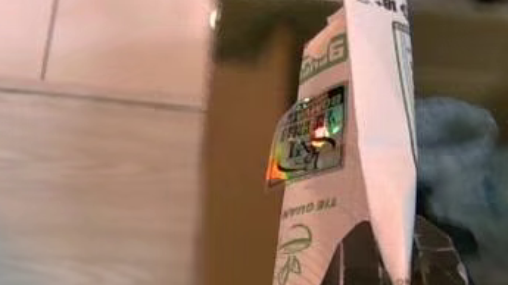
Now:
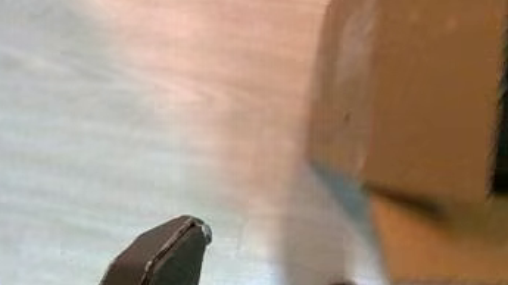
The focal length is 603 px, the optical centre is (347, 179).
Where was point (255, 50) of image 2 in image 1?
[139, 228]
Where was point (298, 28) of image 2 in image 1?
[178, 203]
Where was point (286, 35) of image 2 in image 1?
[167, 211]
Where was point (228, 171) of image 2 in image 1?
out of view
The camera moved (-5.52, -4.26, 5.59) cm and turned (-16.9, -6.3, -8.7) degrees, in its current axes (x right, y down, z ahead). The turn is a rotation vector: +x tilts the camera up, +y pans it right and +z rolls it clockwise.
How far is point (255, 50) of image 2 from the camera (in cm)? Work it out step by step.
In image 1: (139, 228)
Lens distortion: small
With the camera's turn undone = (139, 228) rotated by (16.9, 6.3, 8.7) degrees = (215, 22)
Disparity in x = 215 − 255 = -40 px
Pixels from centre = 215 − 347 = -132 px
Depth = (focal length × move right − pixels from centre × move ahead) / disparity = (603 × (-5.52) − (-132) × 5.59) / (-40) = (-3328.56 − (-737.88)) / (-40) = -2590.68 / (-40) = 64.8 cm
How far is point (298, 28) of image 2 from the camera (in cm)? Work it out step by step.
In image 1: (178, 203)
Lens distortion: small
With the camera's turn undone = (178, 203) rotated by (16.9, 6.3, 8.7) degrees = (255, 2)
Disparity in x = 255 − 298 = -43 px
Pixels from centre = 255 − 347 = -92 px
Depth = (focal length × move right − pixels from centre × move ahead) / disparity = (603 × (-5.52) − (-92) × 5.59) / (-43) = (-3328.56 − (-514.28)) / (-43) = -2814.28 / (-43) = 65.4 cm
